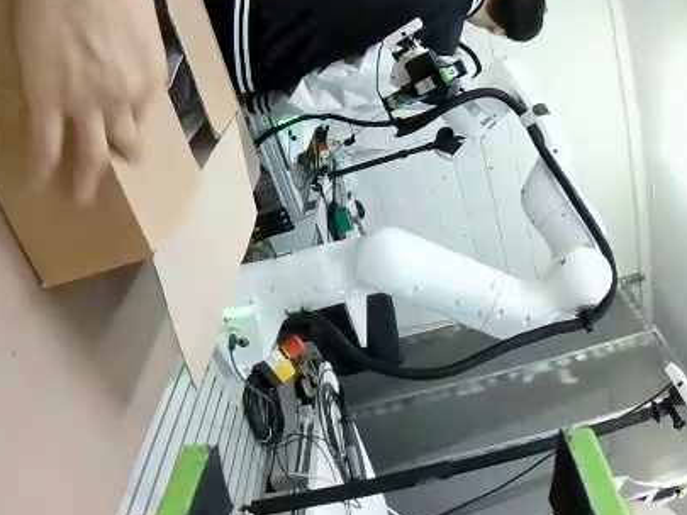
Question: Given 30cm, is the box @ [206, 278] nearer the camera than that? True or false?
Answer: false

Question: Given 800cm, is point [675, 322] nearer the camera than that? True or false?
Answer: true

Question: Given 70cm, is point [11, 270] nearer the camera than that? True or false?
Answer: true

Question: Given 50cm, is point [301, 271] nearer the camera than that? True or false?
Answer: false

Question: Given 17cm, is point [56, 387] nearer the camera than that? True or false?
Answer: false

